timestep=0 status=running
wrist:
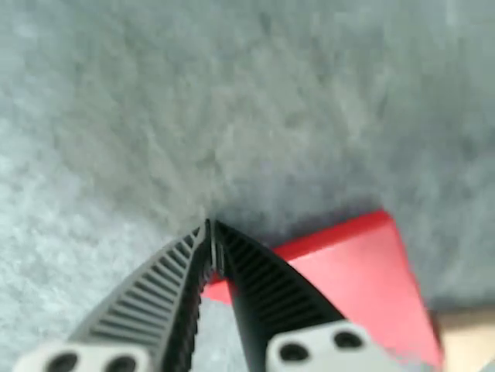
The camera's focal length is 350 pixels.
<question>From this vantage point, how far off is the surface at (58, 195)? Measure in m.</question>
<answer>roughly 0.121 m</answer>
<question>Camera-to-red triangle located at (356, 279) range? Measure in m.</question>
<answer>roughly 0.118 m</answer>
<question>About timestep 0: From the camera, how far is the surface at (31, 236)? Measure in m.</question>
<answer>roughly 0.128 m</answer>
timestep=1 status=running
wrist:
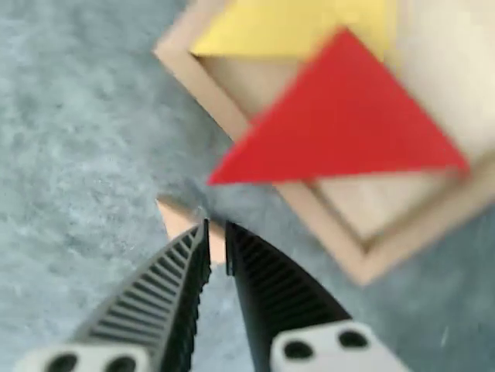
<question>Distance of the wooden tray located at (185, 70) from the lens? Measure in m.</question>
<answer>roughly 0.130 m</answer>
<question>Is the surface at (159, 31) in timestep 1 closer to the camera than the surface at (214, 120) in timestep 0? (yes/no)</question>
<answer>no</answer>
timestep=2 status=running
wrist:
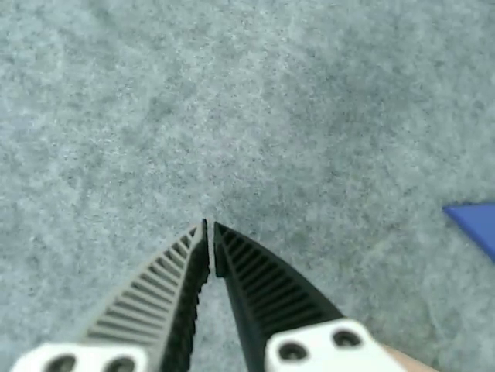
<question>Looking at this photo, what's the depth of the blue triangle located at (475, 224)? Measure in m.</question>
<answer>roughly 0.181 m</answer>
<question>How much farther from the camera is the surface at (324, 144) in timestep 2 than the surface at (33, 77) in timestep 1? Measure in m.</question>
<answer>0.028 m</answer>
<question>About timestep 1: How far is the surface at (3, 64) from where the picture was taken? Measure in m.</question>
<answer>roughly 0.150 m</answer>
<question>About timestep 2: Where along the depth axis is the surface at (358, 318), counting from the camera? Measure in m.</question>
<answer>roughly 0.172 m</answer>
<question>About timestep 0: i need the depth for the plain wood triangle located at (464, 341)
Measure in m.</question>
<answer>roughly 0.127 m</answer>
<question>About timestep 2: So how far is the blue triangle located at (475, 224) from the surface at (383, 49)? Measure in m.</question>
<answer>roughly 0.102 m</answer>
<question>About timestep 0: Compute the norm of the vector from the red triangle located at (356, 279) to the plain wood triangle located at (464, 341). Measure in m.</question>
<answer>roughly 0.050 m</answer>
